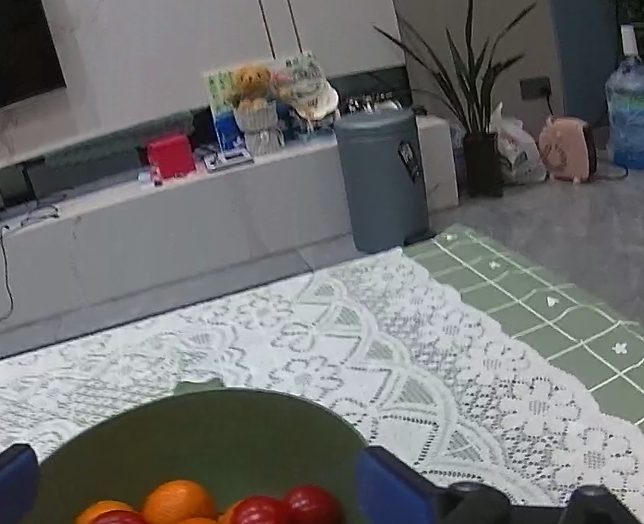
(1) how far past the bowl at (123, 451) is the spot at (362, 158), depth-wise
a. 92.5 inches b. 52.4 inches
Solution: b.
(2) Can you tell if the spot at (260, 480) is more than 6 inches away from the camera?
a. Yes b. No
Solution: a.
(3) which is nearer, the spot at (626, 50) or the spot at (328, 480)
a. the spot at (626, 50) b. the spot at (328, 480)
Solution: b.
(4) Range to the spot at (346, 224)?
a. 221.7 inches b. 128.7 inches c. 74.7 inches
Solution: c.
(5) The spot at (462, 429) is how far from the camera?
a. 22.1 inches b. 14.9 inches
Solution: b.
